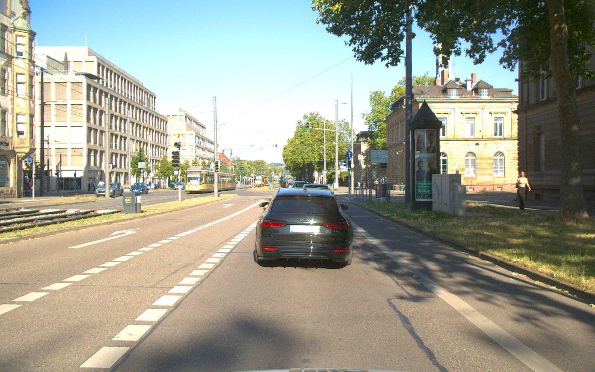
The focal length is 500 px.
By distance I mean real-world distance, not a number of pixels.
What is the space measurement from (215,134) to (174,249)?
112ft

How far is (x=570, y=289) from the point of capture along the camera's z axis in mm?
7424

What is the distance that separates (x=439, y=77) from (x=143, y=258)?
63.6 m

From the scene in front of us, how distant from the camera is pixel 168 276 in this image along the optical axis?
819cm

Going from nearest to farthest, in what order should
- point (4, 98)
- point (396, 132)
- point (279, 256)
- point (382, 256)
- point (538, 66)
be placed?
1. point (279, 256)
2. point (382, 256)
3. point (538, 66)
4. point (4, 98)
5. point (396, 132)

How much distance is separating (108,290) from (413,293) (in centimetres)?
434

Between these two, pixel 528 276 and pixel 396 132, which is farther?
pixel 396 132

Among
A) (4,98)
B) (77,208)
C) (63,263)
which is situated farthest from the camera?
(4,98)

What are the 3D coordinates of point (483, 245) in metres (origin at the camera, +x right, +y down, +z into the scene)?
(4.27, 1.41, 11.77)

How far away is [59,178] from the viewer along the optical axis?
252 feet

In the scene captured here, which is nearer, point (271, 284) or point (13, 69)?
point (271, 284)

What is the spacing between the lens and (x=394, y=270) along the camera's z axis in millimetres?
9261

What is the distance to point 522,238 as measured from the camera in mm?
12504

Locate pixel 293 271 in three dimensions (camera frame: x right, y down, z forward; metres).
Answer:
(-0.15, 1.49, 8.91)

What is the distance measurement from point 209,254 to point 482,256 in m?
5.94

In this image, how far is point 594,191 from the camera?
23.4 metres

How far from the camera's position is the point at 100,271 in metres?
8.49

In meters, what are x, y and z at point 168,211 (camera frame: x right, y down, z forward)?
(-6.22, 1.27, 23.19)

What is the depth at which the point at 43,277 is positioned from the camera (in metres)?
7.82

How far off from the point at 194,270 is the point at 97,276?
1633mm

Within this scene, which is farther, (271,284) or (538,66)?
(538,66)

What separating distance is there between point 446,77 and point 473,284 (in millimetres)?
59030

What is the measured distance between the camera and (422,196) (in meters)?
24.8
